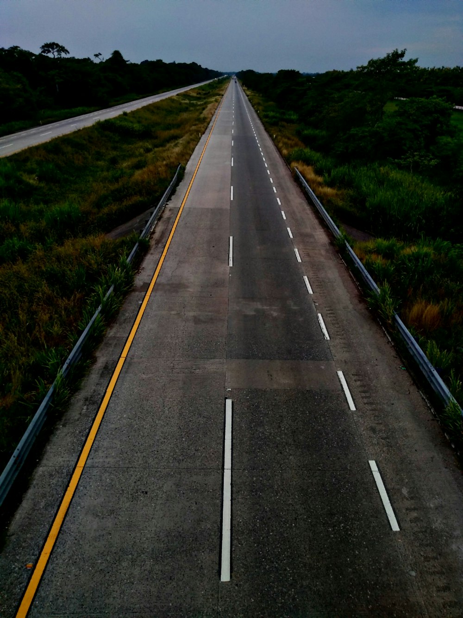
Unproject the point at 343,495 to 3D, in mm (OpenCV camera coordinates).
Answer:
(2180, 3610, 6875)

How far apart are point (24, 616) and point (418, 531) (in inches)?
256

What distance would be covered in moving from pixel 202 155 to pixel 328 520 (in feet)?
113

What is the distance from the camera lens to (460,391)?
8742 mm

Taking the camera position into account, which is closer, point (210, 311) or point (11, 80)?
point (210, 311)

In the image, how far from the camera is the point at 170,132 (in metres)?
46.6

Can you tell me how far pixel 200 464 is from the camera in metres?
7.34

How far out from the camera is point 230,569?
5.75 metres

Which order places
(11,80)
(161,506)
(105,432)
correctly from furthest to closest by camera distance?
(11,80) → (105,432) → (161,506)

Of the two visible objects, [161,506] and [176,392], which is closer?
[161,506]

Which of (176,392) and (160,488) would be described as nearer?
(160,488)

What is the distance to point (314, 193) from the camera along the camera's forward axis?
2366 centimetres

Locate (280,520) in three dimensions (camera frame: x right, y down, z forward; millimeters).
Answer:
(888, 3851, 6438)

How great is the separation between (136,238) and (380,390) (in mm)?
12234

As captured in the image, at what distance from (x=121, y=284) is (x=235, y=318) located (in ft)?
14.9

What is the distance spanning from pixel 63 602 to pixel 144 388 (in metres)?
4.52

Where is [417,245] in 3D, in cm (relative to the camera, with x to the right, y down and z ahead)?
(892, -303, 1698)

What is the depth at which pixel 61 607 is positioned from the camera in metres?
5.29

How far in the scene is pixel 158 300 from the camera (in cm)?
1286

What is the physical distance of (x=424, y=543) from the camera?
619 cm

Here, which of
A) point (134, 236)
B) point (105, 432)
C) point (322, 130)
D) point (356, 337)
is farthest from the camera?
point (322, 130)

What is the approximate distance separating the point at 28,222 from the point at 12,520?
59.1 feet

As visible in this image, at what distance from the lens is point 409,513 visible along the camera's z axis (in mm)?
6613
